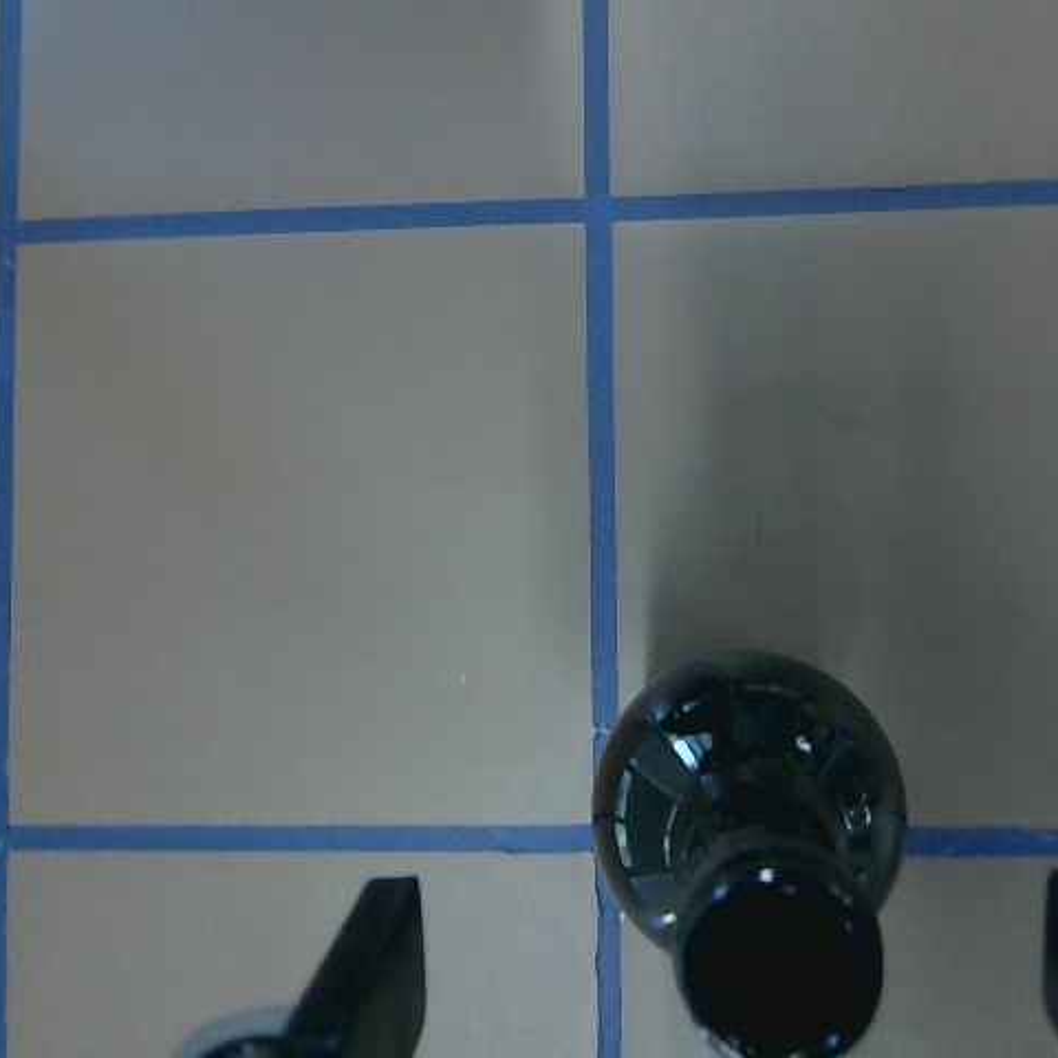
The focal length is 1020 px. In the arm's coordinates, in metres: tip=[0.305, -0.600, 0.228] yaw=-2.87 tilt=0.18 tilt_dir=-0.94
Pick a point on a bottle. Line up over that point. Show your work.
Bottle: pixel (746, 794)
Spot straight below the gripper: (726, 898)
Offset right in the picture ≈ 0.004 m
Offset up in the picture ≈ 0.011 m
Picture right, in the arm's axes = (cos(yaw), sin(yaw)) = (cos(-2.87), sin(-2.87)) = (-0.963, -0.268)
Picture up, in the arm's axes = (-sin(yaw), cos(yaw)) = (0.268, -0.963)
Move = offset right · picture right + offset up · picture up = 0.004 · (-0.963, -0.268) + 0.011 · (0.268, -0.963) = (-0.001, -0.012) m
New position = tip + move = (0.305, -0.600) + (-0.001, -0.012) = (0.304, -0.612) m
Length of the move = √((-0.001)² + (-0.012)²) = 0.012 m
Lined up to begin with (within 0.02 m)? 0.012 < 0.02, so yes
